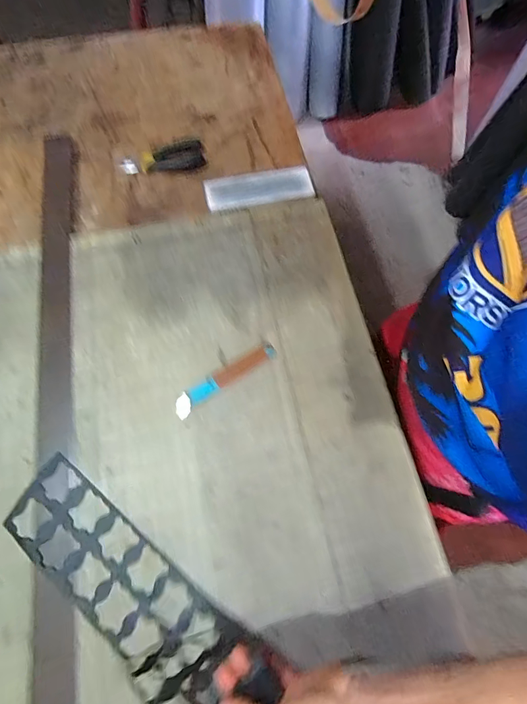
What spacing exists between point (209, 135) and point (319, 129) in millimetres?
1567

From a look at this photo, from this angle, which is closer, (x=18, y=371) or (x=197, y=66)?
(x=18, y=371)

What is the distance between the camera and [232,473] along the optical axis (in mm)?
471

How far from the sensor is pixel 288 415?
0.500 metres

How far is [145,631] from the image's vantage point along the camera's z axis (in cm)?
39.9

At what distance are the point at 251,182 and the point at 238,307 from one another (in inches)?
9.67

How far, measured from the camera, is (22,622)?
40.2 cm

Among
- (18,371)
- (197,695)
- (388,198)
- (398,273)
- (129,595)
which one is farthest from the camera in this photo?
(388,198)

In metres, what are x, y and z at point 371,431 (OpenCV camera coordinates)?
(0.139, 0.102, 0.481)

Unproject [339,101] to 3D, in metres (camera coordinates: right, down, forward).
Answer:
(0.428, -1.404, 2.124)

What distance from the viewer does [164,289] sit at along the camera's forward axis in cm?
56.7

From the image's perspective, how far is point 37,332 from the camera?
0.543 m

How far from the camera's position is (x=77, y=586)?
0.418m

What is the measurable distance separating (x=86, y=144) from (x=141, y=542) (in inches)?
27.95

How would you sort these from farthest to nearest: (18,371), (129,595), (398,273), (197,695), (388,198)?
(388,198) > (398,273) > (18,371) > (129,595) > (197,695)

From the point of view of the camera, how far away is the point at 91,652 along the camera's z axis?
39.5cm

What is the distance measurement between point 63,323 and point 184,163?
1.213 feet

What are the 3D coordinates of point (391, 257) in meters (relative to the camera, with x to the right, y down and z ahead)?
(0.580, -0.427, 1.706)

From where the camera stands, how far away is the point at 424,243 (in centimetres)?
171.9

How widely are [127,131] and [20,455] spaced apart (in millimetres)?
643

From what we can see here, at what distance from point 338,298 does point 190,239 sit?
0.838 ft

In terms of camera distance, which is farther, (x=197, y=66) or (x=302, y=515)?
(x=197, y=66)
